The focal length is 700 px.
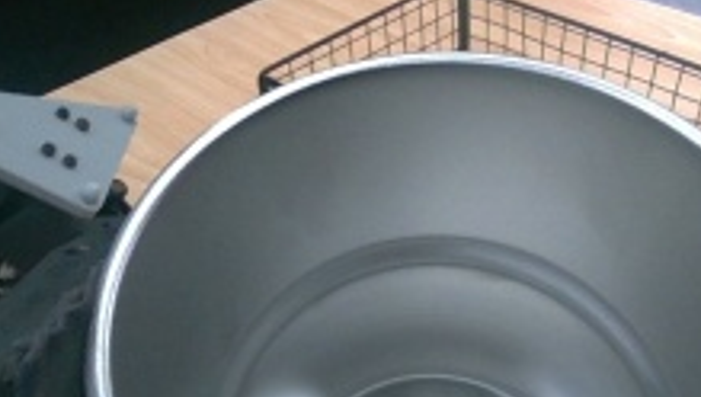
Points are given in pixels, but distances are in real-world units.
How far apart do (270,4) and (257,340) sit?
0.526 metres

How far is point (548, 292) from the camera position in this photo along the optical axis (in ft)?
0.347

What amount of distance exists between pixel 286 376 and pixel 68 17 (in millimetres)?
1248

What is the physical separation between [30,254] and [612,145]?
198 millimetres

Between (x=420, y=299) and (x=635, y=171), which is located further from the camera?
(x=420, y=299)

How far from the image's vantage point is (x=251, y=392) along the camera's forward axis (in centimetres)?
9.8

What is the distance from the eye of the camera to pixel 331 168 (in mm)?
97

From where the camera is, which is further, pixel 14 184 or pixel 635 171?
pixel 14 184

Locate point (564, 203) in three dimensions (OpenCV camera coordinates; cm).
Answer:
(3.0, 0.1, 9.7)

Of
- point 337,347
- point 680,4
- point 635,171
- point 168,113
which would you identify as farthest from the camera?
point 680,4

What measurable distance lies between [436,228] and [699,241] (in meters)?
0.038

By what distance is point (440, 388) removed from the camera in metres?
0.120

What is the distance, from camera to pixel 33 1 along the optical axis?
1160 millimetres

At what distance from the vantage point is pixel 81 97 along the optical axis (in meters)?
0.495

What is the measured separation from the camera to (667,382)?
0.293 feet

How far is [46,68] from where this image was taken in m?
1.222

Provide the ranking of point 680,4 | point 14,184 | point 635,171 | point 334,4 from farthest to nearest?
point 680,4 → point 334,4 → point 14,184 → point 635,171

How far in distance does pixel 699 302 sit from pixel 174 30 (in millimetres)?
1376

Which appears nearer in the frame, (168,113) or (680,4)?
(168,113)

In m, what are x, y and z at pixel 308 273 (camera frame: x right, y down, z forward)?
(-0.006, 0.011, 0.104)

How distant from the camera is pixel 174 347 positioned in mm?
84

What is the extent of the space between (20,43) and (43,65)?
5.4 cm

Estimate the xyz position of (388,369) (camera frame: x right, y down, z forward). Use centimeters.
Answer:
(0.7, 3.0, 12.1)
